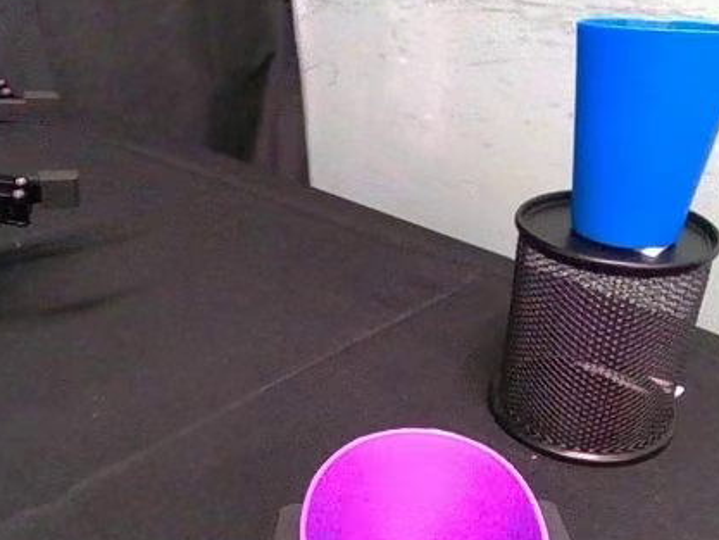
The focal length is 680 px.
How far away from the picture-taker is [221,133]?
99.3 centimetres

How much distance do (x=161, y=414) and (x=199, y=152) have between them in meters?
0.460

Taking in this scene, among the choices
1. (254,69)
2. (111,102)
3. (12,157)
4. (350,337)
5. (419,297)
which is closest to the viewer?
(350,337)

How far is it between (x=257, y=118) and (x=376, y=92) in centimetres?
19.7

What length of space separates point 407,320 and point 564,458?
143mm

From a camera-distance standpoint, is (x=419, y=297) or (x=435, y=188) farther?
(x=435, y=188)

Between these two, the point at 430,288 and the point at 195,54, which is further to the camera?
the point at 195,54

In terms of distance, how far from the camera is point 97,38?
833 millimetres

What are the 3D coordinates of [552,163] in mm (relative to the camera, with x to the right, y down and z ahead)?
(216, -119, 764)

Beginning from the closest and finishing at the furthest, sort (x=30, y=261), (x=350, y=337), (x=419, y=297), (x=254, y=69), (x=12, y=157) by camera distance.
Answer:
1. (x=350, y=337)
2. (x=419, y=297)
3. (x=30, y=261)
4. (x=12, y=157)
5. (x=254, y=69)

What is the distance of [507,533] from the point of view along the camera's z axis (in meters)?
0.152

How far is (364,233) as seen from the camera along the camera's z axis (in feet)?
1.766

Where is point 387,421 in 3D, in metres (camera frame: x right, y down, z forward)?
(0.013, 0.073, 0.320)

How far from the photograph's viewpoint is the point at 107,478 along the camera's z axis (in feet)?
0.925

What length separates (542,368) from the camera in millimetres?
292

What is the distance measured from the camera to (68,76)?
825 mm

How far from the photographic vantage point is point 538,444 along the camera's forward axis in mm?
300

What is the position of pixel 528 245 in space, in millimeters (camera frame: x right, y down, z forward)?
(70, -10, 283)

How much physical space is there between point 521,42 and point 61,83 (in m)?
0.535

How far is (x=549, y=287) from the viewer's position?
278 mm

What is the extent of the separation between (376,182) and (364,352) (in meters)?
0.640

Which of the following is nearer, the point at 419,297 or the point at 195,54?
the point at 419,297

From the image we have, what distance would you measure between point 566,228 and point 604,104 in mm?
59
